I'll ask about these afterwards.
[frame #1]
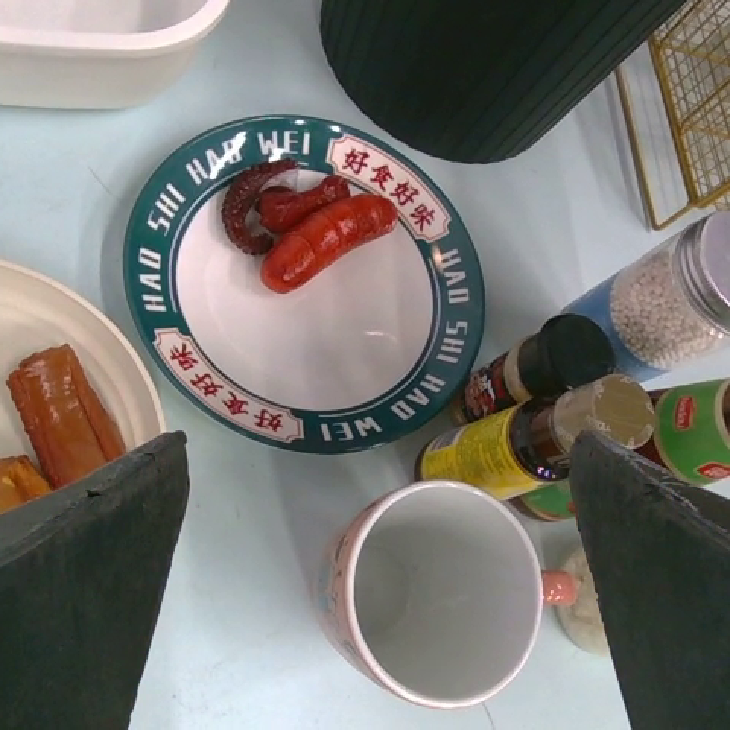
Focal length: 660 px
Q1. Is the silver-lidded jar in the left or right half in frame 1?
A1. Right

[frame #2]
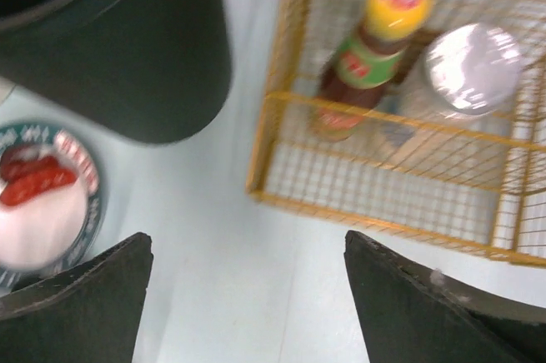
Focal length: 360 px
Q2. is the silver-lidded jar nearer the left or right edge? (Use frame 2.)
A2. Right

